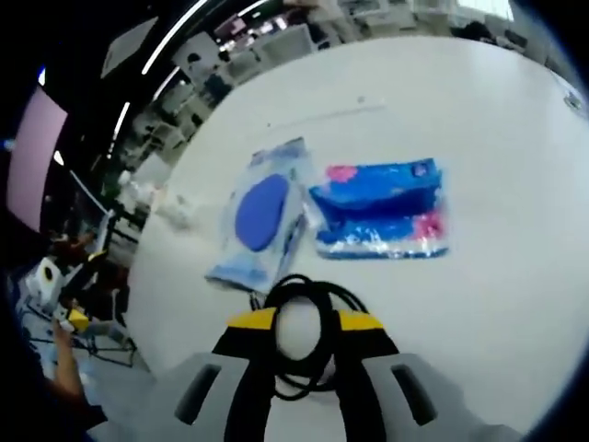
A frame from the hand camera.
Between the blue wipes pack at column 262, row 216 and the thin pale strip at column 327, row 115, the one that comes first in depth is the blue wipes pack.
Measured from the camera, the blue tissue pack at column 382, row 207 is 169 mm away.
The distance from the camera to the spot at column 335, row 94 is 330 mm.
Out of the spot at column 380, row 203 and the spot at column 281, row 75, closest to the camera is the spot at column 380, row 203.
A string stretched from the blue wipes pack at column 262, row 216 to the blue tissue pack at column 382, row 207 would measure 143 mm.
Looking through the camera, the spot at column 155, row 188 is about 340 mm away.
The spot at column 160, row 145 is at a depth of 3493 mm.
